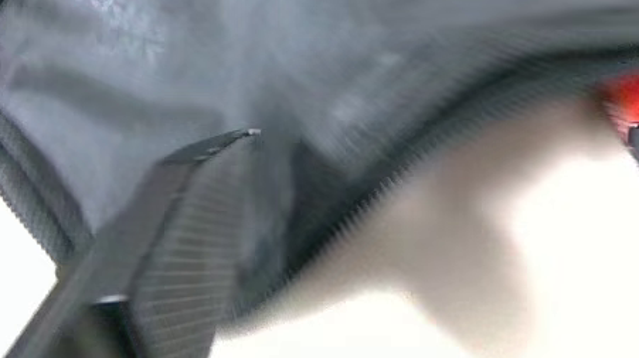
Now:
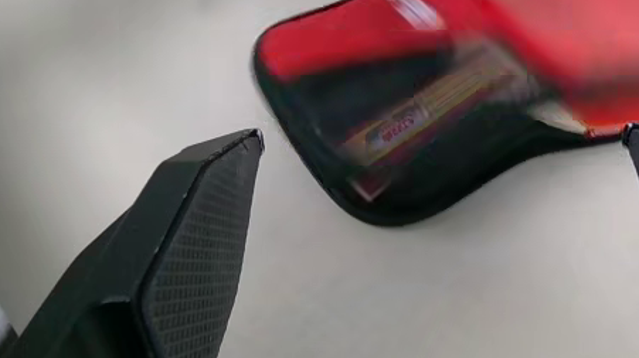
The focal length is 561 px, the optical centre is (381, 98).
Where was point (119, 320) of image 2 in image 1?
on the gripper
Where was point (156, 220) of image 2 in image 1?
on the gripper
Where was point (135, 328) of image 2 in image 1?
on the gripper
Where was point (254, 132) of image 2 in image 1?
on the gripper
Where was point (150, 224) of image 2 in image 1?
on the gripper
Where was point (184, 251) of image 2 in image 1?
on the gripper
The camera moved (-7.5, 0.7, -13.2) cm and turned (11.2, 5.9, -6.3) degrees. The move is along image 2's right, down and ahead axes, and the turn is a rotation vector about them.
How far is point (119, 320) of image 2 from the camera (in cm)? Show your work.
In image 1: it moves with the camera, so can't triangulate
Estimated depth ≈ 5.9 cm
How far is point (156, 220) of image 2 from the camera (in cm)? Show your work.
In image 1: it moves with the camera, so can't triangulate
Estimated depth ≈ 6.8 cm
